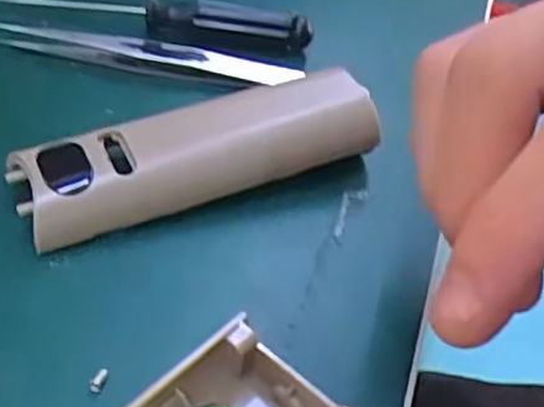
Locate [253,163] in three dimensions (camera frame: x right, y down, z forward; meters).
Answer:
(-0.005, -0.011, 0.206)

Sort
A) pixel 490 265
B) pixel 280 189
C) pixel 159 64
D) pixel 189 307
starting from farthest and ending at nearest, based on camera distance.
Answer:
pixel 159 64, pixel 280 189, pixel 189 307, pixel 490 265

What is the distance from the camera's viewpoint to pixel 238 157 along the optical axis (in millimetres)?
203

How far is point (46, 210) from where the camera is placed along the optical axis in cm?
18.7

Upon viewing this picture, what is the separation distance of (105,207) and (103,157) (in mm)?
16

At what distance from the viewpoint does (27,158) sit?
19.7 centimetres

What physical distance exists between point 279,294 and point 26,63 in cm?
12.8

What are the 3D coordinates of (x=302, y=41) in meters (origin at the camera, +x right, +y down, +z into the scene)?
(0.011, -0.060, 0.267)

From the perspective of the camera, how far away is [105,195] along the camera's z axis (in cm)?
19.2

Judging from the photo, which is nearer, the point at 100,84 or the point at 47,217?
the point at 47,217

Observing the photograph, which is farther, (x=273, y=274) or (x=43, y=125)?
(x=43, y=125)

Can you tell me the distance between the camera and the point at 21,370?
166mm

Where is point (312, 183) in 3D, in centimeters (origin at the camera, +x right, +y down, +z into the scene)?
(1.2, -0.6, 21.9)

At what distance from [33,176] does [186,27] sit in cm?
9.6

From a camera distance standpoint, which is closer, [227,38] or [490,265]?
[490,265]

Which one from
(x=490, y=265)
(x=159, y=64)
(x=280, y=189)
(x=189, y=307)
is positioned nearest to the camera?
(x=490, y=265)

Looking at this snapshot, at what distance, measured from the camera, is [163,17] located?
0.27m

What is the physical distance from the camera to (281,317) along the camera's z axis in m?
0.19

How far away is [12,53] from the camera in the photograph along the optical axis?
251 millimetres

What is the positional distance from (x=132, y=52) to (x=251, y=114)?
0.06 m

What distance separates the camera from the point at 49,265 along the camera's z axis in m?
0.19
